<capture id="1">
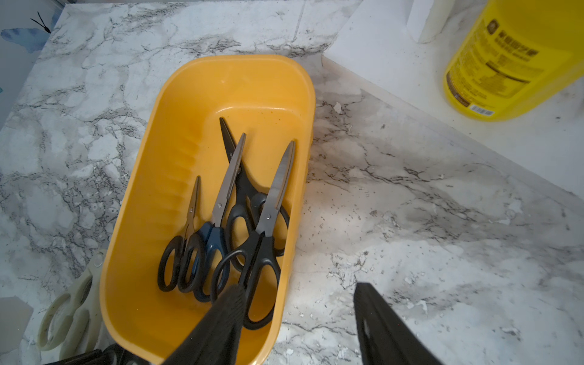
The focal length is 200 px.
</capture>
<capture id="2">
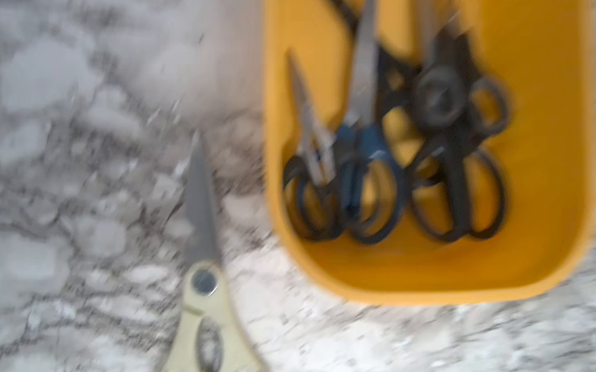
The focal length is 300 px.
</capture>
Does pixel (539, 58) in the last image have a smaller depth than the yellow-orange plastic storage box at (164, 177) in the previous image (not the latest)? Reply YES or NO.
YES
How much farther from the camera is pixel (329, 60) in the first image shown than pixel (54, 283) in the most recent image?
0.061 m
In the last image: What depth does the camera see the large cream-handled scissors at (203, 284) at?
0.174 m
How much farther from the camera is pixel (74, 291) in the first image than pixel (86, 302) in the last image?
0.072 m
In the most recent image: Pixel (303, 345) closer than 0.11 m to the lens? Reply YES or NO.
NO
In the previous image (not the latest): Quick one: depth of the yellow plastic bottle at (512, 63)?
0.124 m
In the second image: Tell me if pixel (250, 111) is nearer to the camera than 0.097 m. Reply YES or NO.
NO
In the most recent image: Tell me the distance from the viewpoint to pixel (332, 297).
0.199 m
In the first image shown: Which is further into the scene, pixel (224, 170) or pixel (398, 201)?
Pixel (224, 170)
